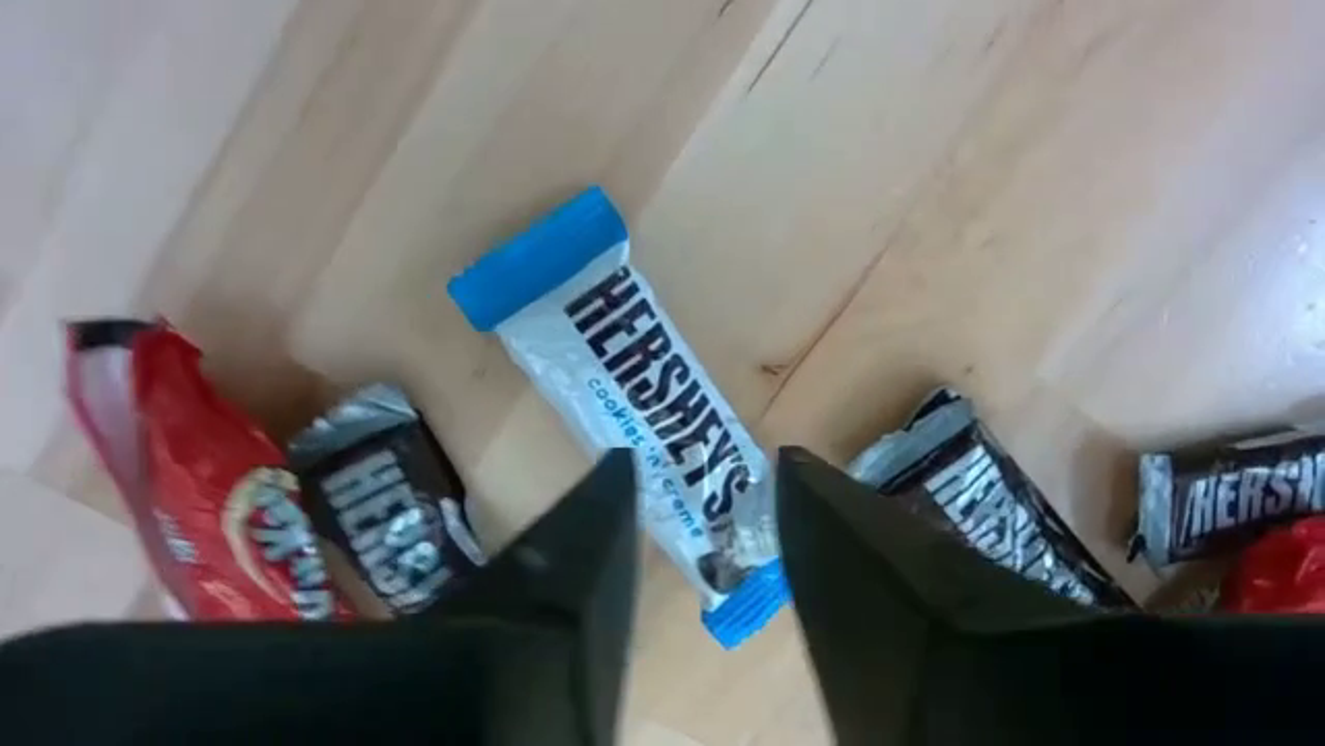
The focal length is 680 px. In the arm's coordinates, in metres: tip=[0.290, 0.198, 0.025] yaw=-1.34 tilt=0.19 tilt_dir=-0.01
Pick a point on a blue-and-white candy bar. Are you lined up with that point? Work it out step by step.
Blue-and-white candy bar: pixel (620, 394)
Where the gripper would land: (710, 455)
Error right in the picture ~ -0.016 m
Error up in the picture ~ 0.011 m
Picture right, in the arm's axes = (cos(yaw), sin(yaw)) = (cos(-1.34), sin(-1.34)) = (0.229, -0.973)
Picture up, in the arm's axes = (-sin(yaw), cos(yaw)) = (0.973, 0.229)
Move = error right * picture right + error up * picture up = -0.016 * (0.229, -0.973) + 0.011 * (0.973, 0.229) = (0.007, 0.018) m
New position = tip + move = (0.290, 0.198) + (0.007, 0.018) = (0.297, 0.216) m
Length of the move = sqrt(0.007**2 + 0.018**2) = 0.019 m
Lined up (within 0.02 m)? 0.019 < 0.02, so yes
